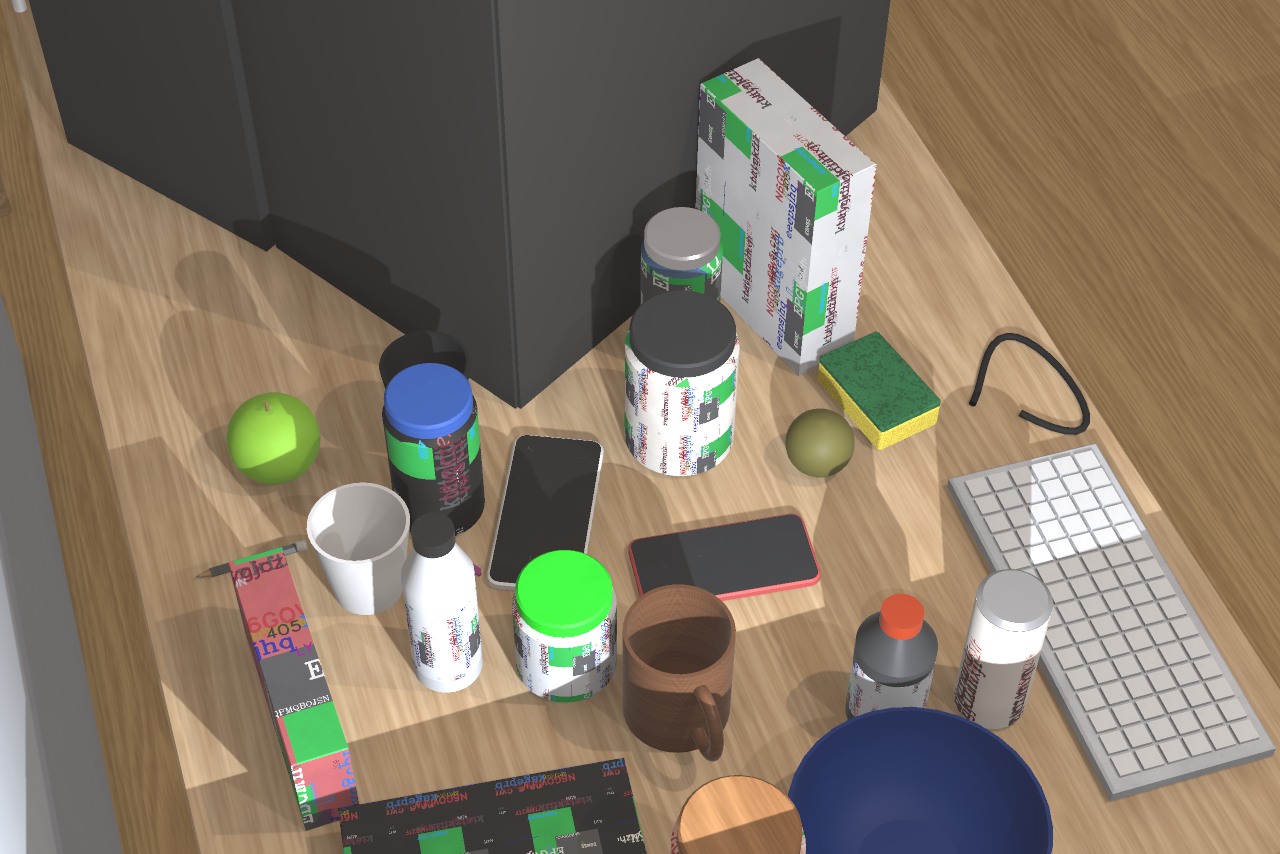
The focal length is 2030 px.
### The point at (1035, 327) and the box at pixel (294, 687): which of them is farther from the lens? Tell me briefly.
The more distant is the point at (1035, 327).

### Depth reading at the mug at pixel (678, 646) (meters)? Tell me briefly.
Somewhere near 1.51 m.

### Say the depth of the cup at pixel (361, 536). (Unit: meters) Tell me briefly.
It's 1.56 m away.

### distance from camera to the point at (476, 463) (meters)? Tell me briefly.
1.56 m or so.

### What depth would a depth sensor at the camera report for the point at (1001, 118) (meters)? Tell me briefly.
Its depth is about 3.06 m.

### Estimate how far from the lens the point at (988, 499) is. (Unit: meters) Tell me briefly.
Somewhere near 1.61 m.

### Find the distance between the point at (740, 326) and the camera. (Unit: meters) Tell me briefly.
Roughly 1.75 m.

